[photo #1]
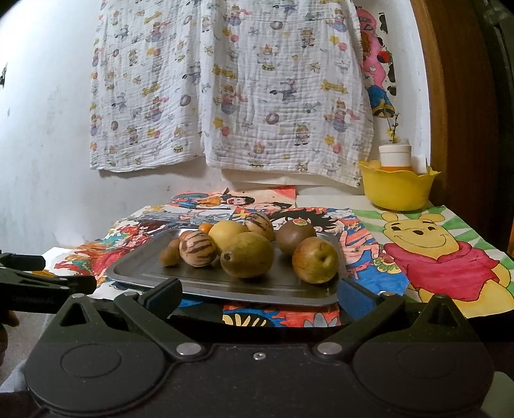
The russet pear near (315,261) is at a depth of 9.2 in.
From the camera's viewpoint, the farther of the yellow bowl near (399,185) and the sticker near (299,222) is the yellow bowl.
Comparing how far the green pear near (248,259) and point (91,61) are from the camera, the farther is point (91,61).
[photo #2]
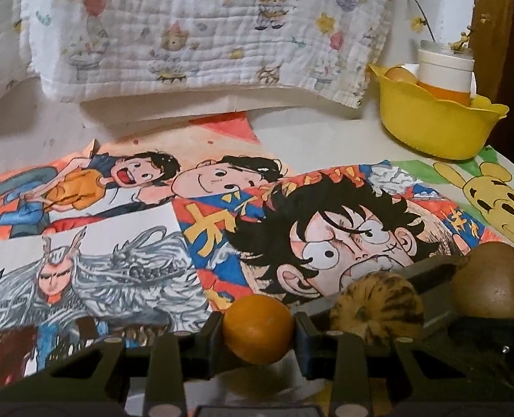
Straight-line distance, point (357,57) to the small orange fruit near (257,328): 16.2 in.
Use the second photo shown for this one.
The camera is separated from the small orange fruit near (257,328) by 5.0 in.
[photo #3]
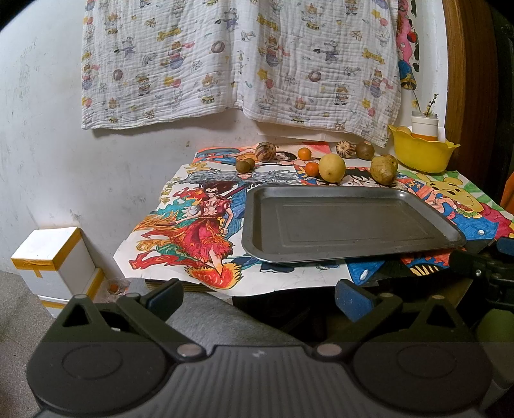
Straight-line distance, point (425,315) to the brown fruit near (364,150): 24.2 in.
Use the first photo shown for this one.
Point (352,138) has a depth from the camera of 22.5 in.
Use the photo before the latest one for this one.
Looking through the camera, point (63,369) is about 2.7 in away.
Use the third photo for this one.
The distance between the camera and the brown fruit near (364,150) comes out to 23.2 in.
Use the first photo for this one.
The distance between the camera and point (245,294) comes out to 9.2 in.
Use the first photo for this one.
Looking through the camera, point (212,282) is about 11.1 in away.
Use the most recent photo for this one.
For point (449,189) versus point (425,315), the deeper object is point (449,189).
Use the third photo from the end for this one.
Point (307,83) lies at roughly 21.9 in from the camera.
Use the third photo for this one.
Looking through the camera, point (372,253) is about 9.1 in away.
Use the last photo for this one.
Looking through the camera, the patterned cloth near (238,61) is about 20.0 in away.
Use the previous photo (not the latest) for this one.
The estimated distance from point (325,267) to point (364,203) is 3.8 in.
